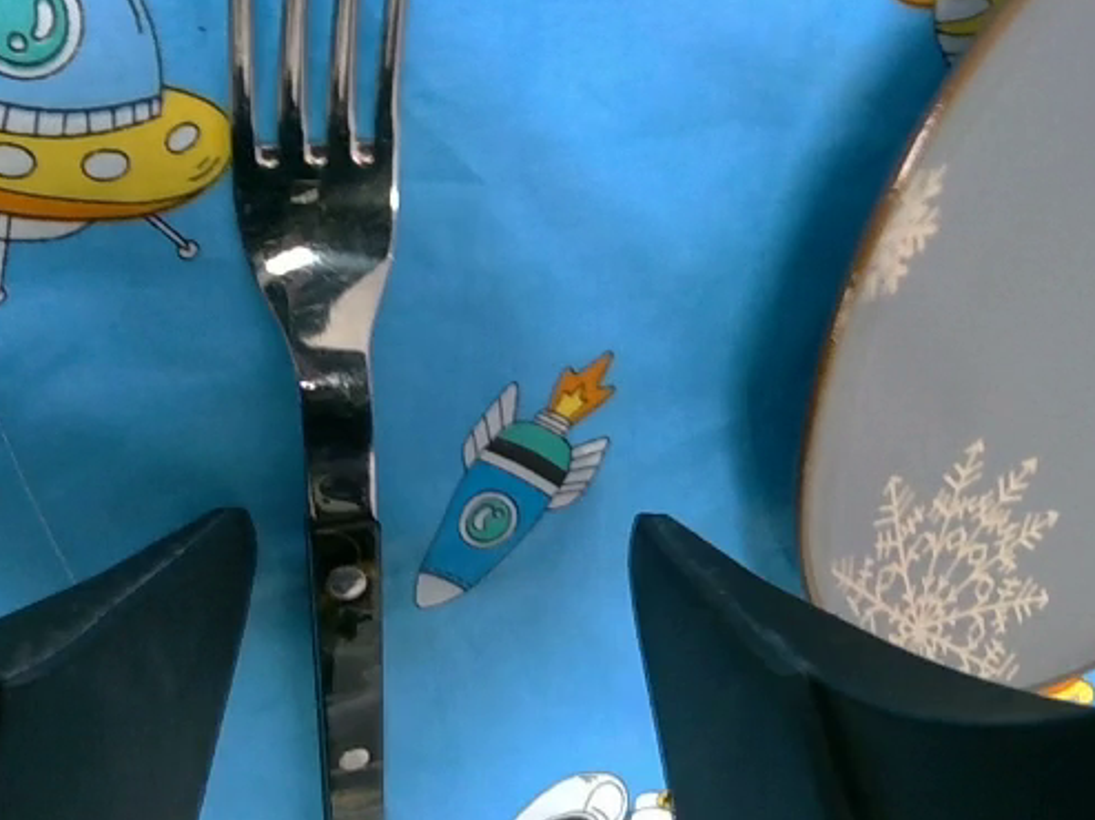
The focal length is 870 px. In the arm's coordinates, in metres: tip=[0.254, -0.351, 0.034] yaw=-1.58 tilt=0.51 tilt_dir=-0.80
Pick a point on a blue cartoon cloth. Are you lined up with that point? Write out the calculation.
Blue cartoon cloth: at (659, 173)
Where the gripper would land: (420, 496)
Offset right in the image ≈ 0.043 m
Offset up in the image ≈ 0.054 m
Image right, in the arm's axes = (cos(yaw), sin(yaw)) = (cos(-1.58), sin(-1.58)) = (-0.009, -1.000)
Image up, in the arm's axes = (-sin(yaw), cos(yaw)) = (1.000, -0.009)
Move = offset right × image right + offset up × image up = 0.043 × (-0.009, -1.000) + 0.054 × (1.000, -0.009) = (0.054, -0.043) m
Target = tip + move = (0.254, -0.351) + (0.054, -0.043) = (0.308, -0.394) m
Distance to move = √(0.054² + (-0.043)²) = 0.069 m
Lined up (within 0.02 m)? 0.069 ≥ 0.02, so no
